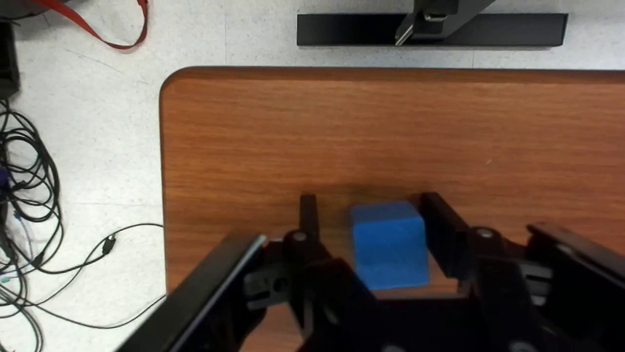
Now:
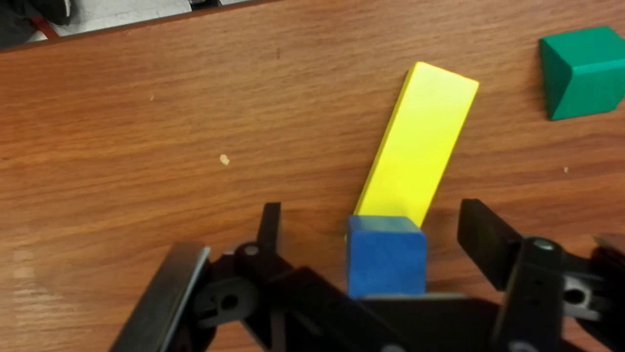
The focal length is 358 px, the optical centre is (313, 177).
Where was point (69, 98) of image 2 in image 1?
[380, 144]
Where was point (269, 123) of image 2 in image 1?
[594, 213]
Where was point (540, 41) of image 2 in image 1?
out of view
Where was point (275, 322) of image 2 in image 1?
on the gripper
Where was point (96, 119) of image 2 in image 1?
[404, 171]
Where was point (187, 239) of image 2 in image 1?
hidden
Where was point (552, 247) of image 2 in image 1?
on the gripper
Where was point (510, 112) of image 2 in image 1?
out of view
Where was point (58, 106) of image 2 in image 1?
[365, 150]
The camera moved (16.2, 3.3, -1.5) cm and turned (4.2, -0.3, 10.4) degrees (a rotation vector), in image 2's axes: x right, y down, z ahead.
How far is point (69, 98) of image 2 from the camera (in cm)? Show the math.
Same point in image 1: (380, 144)
Lens distortion: small
With the camera's turn undone = (380, 144) rotated by (-4.2, 0.3, -10.4) degrees = (377, 159)
Disparity in x = 377 − 69 = 308 px
Pixels from centre = 377 − 313 = 64 px
Depth = (focal length × move right − pixels from centre × move ahead) / disparity = (358 × 16.2 − 64 × (-1.5)) / 308 = (5799.6 − (-96)) / 308 = 5895.6 / 308 = 19.1 cm
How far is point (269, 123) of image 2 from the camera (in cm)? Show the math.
Same point in image 1: (594, 213)
Lens distortion: small
With the camera's turn undone = (594, 213) rotated by (-4.2, 0.3, -10.4) degrees = (603, 188)
Disparity in x = 603 − 269 = 334 px
Pixels from centre = 603 − 313 = 290 px
Depth = (focal length × move right − pixels from centre × move ahead) / disparity = (358 × 16.2 − 290 × (-1.5)) / 334 = (5799.6 − (-435)) / 334 = 6234.6 / 334 = 18.7 cm
